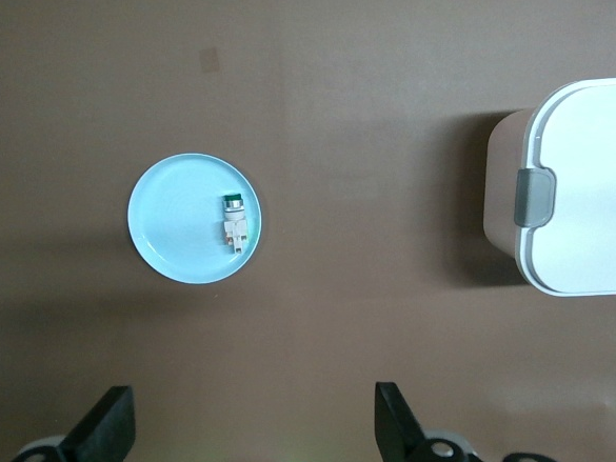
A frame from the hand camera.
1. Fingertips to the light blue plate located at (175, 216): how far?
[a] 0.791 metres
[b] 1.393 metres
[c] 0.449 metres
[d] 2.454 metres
[c] 0.449 metres
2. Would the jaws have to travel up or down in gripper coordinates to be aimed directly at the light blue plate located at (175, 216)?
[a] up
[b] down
[a] up
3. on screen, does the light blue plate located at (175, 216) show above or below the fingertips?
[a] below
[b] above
[b] above
